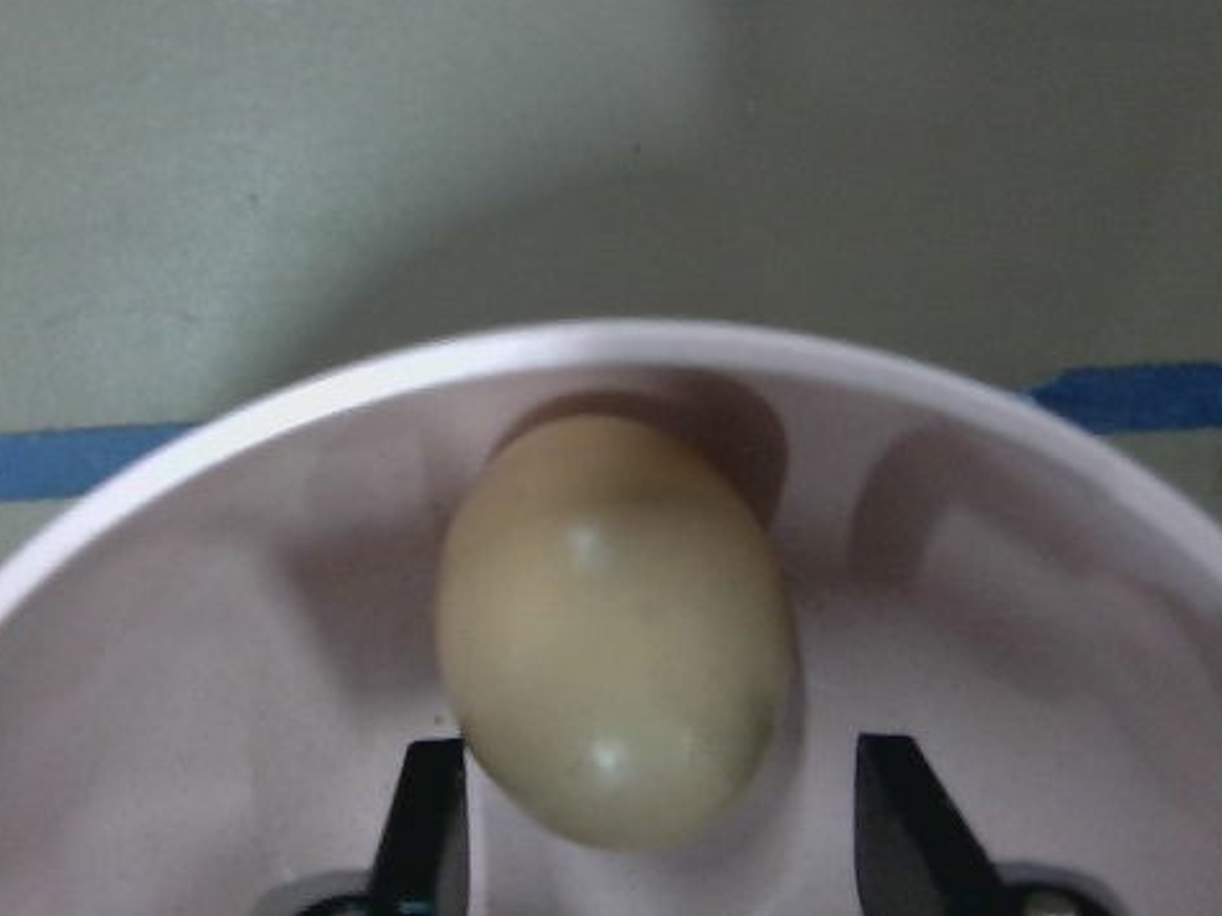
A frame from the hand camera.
What's the tan egg located at column 611, row 626's width?
=> 4.8 centimeters.
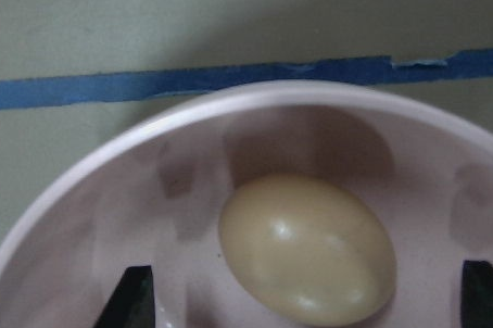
What's the egg located at column 307, row 249's width?
=> 5.7 centimeters.
